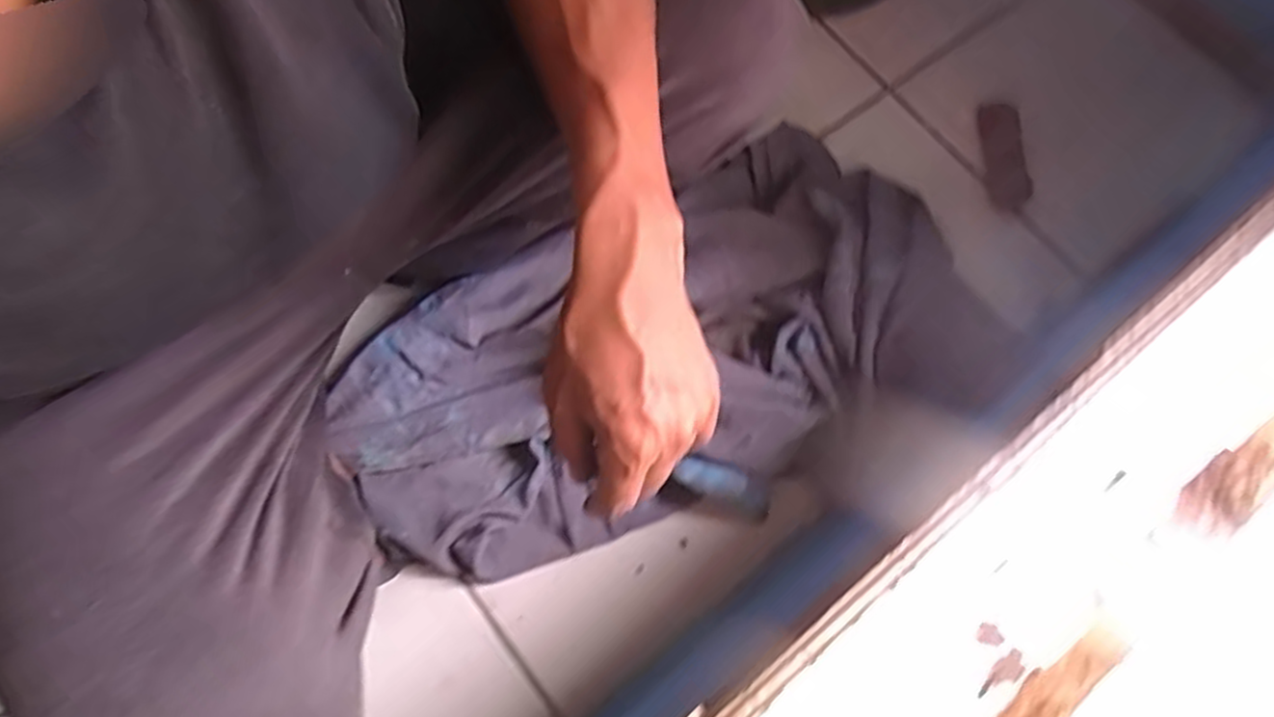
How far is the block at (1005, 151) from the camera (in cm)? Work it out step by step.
Edge pixels: (990, 102), (1013, 213)
Real size: about 11.2 cm
Size in pixels = sqrt((1013 - 990)^2 + (213 - 102)^2) = 113 px
Focal length: about 770 px
Depth = focal length * real size / size in pixels = 770 * 11.2 / 113 = 76.3 cm
